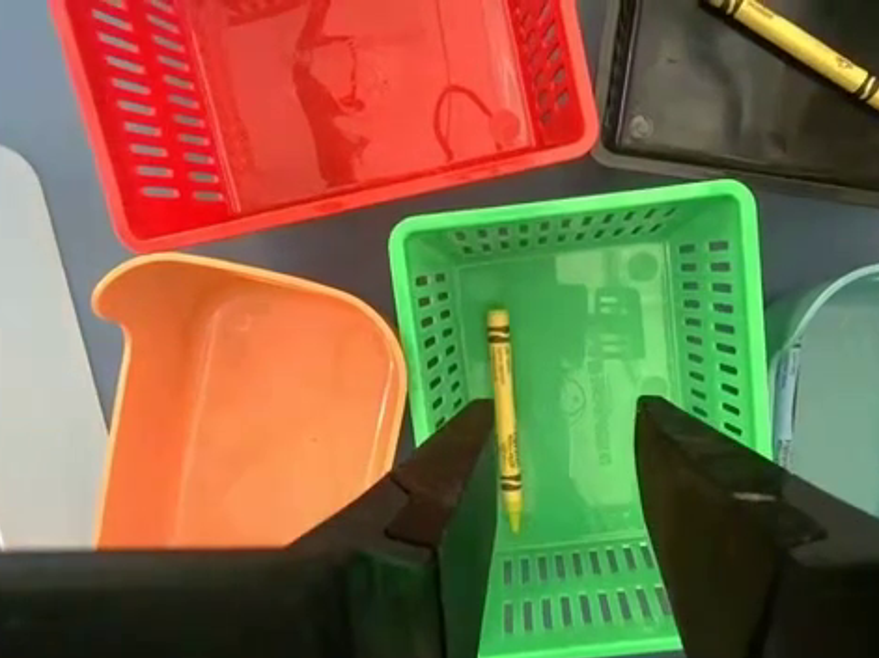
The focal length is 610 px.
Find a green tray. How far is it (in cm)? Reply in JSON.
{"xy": [618, 271], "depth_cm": 24.1}
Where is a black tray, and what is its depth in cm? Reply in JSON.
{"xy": [719, 110], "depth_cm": 23.2}
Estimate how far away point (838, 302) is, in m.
0.240
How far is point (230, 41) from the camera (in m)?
0.231
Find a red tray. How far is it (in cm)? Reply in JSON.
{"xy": [282, 110], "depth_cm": 23.4}
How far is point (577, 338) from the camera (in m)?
0.245
